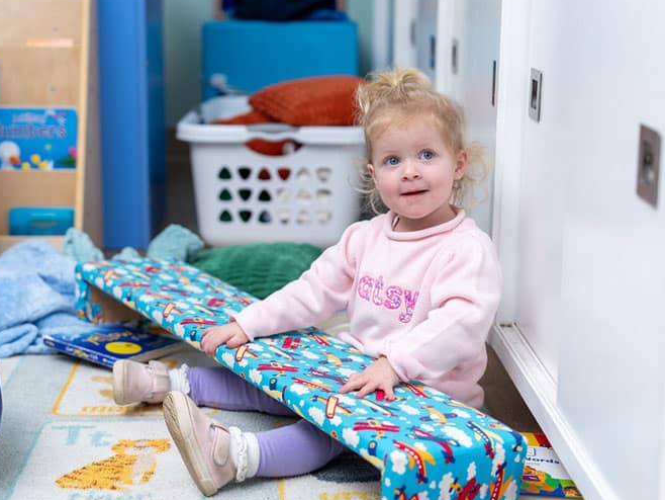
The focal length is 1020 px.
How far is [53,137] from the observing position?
7.41 feet

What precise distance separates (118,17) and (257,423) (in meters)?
1.24

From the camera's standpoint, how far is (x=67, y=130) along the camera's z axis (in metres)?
2.26

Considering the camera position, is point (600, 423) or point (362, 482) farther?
point (362, 482)

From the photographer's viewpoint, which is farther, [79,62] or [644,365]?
[79,62]

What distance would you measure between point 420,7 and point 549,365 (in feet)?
4.45

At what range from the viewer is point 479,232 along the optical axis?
4.40 feet

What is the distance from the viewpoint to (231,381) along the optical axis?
1498 millimetres

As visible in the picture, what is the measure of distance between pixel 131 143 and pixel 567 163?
1.35 m

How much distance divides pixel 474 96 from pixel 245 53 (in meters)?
1.53

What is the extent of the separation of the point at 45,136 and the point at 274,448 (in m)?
1.25

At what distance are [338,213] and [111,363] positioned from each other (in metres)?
0.93

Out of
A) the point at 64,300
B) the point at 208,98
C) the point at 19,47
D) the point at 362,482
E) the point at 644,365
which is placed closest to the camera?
the point at 644,365

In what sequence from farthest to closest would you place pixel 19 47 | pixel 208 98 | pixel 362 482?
pixel 208 98 > pixel 19 47 > pixel 362 482

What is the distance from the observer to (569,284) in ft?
3.89

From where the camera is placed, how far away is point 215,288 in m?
1.73

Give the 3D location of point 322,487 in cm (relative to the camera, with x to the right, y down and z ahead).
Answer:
(-1, 29, 126)

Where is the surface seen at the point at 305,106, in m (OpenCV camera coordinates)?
(-0.06, -0.33, 2.38)

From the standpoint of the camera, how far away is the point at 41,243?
2.02 metres

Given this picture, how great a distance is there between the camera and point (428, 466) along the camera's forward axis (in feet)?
3.42

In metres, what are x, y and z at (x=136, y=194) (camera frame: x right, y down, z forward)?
(-0.46, -0.13, 2.40)

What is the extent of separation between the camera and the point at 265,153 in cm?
239

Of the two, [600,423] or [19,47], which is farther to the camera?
[19,47]
